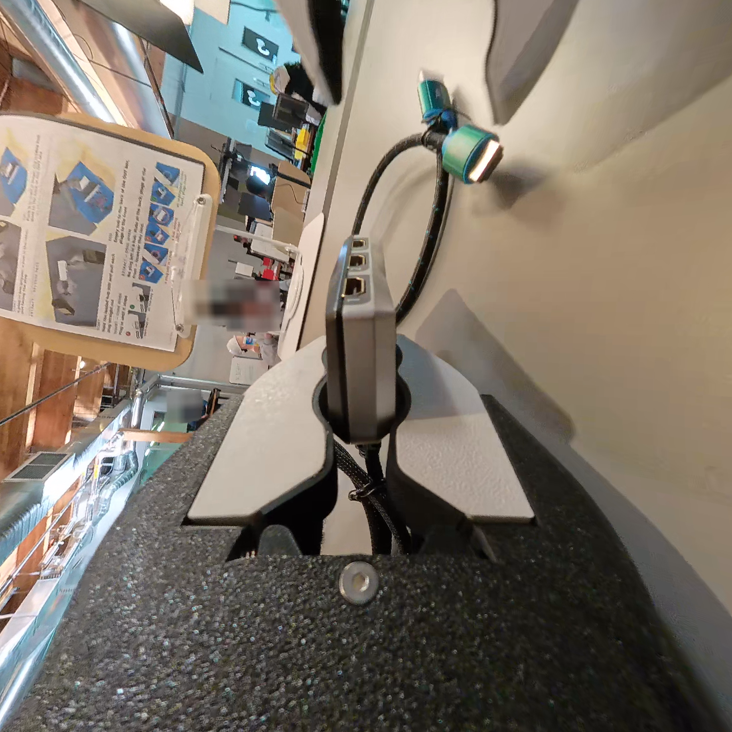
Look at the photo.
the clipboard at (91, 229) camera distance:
454 mm.
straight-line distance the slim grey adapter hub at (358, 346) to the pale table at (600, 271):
80 mm.
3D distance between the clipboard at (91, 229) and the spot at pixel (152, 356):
196 mm.
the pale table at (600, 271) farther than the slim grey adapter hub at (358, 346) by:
22 mm.
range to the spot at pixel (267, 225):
2848 mm.
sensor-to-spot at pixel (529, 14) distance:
79 mm.
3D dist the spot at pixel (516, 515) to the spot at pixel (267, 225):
3200 mm.
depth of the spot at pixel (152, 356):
499 mm.
